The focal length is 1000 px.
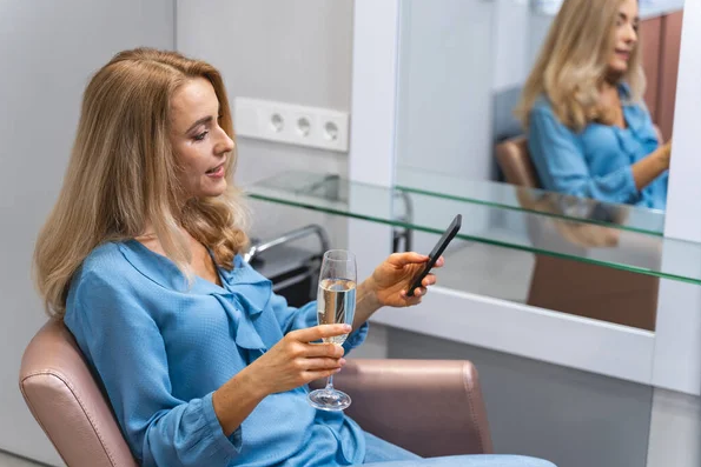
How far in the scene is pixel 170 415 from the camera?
5.64 ft

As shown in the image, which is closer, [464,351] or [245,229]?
[245,229]

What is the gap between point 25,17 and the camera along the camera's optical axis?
2494mm

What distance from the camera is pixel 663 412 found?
2.48 m

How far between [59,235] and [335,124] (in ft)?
3.55

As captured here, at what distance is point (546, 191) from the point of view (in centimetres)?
265

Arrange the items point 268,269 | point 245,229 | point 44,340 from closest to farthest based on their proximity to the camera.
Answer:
point 44,340 → point 245,229 → point 268,269

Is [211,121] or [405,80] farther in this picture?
[405,80]

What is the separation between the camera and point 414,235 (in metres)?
2.80

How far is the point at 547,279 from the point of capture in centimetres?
267

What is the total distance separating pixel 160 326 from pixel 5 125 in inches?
40.7

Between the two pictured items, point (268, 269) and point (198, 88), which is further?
point (268, 269)

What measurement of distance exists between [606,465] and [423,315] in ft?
2.05

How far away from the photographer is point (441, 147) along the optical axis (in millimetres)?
2756

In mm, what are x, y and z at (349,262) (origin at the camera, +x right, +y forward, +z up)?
(-2, 1731, -51)

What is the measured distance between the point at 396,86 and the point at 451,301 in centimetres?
59

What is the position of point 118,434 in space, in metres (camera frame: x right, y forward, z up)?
(-0.41, 1.76, -0.36)

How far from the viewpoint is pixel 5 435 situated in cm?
290

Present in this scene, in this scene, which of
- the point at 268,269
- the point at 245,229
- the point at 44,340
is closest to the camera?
the point at 44,340

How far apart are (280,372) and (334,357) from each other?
0.09 metres

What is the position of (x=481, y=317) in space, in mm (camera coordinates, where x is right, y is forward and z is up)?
(346, 2639, -221)

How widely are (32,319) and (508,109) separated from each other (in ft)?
4.70

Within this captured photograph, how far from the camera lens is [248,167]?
9.68 feet
